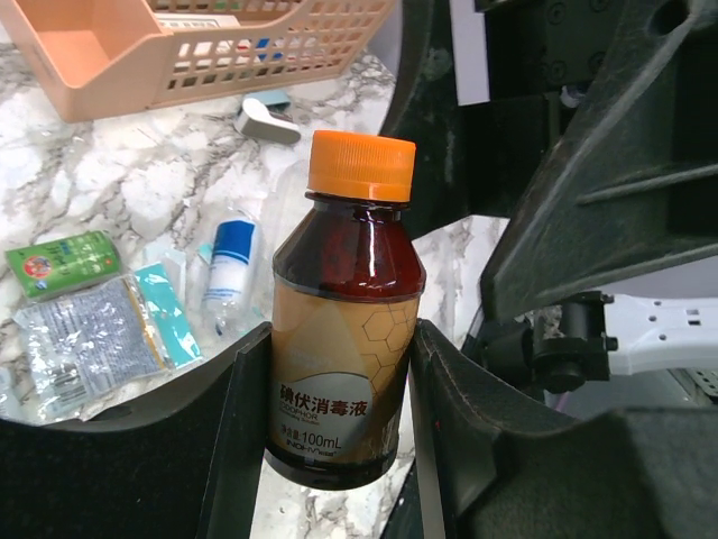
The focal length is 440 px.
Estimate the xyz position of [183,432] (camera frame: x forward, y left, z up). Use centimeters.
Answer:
(6.7, 2.8, -2.4)

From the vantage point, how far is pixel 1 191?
0.977 ft

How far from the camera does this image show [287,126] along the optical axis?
1.421ft

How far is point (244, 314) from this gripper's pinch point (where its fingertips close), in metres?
0.21

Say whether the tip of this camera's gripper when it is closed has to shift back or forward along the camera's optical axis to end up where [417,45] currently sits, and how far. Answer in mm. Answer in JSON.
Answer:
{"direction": "forward", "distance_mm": 26}

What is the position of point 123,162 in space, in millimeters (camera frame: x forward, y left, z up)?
(353, 194, 91)

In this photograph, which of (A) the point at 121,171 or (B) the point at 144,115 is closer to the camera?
(A) the point at 121,171

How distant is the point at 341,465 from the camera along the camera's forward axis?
12.3 cm

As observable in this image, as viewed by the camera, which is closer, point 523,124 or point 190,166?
point 523,124

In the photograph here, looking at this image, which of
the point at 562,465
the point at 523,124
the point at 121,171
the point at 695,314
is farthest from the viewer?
the point at 695,314

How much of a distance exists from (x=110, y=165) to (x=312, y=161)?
11.93 inches

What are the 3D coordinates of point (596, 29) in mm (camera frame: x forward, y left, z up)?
(140, -75, 79)

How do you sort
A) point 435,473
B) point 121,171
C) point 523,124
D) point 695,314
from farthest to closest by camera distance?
point 695,314
point 121,171
point 523,124
point 435,473

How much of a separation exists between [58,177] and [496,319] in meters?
0.35

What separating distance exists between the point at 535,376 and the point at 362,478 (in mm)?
354

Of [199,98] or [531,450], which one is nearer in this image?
[531,450]

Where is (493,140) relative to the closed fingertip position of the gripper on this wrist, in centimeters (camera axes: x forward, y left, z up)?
(3.3, -6.1, 7.4)

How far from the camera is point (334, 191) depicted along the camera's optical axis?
4.32 inches

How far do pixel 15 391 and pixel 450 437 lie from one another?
29.8cm

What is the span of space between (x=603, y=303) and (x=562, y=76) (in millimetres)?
314

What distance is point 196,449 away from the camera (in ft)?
0.24

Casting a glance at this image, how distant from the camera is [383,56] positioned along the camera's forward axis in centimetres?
62.5

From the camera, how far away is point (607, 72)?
108 millimetres

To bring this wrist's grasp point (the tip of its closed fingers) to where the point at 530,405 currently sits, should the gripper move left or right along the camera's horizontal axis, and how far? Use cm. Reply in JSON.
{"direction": "right", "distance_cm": 3.7}

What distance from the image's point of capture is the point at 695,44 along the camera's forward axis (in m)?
0.11

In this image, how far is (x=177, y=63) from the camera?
13.81 inches

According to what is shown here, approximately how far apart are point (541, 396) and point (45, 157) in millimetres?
525
